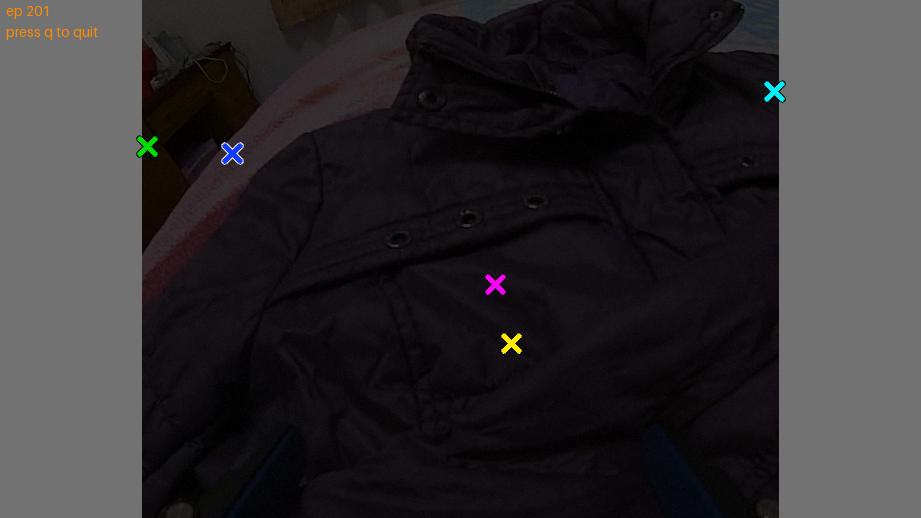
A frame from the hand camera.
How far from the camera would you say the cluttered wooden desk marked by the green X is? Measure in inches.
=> ~42.8 inches.
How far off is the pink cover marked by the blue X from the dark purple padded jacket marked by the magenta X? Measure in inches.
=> ~17.0 inches.
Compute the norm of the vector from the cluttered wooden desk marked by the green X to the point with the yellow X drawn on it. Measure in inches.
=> ~61.6 inches.
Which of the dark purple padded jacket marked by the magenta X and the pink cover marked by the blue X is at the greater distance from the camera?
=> The pink cover.
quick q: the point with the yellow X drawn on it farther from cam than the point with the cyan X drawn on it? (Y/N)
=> N.
